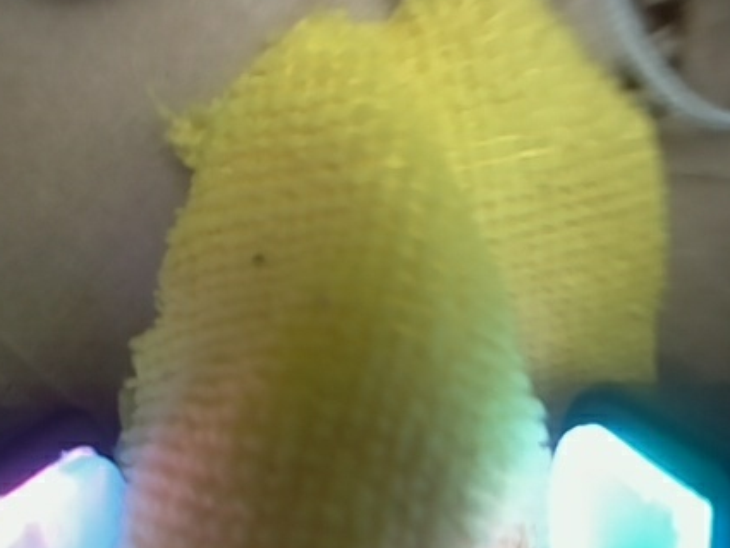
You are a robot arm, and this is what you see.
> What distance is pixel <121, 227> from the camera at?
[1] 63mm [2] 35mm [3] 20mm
1
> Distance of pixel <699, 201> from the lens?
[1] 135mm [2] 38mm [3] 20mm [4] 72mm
4
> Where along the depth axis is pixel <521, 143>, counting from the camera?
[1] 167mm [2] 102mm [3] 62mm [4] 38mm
3
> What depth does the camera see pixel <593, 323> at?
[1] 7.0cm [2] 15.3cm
1
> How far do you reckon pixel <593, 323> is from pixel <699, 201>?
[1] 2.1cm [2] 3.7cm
1
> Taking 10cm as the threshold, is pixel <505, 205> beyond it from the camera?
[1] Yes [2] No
2
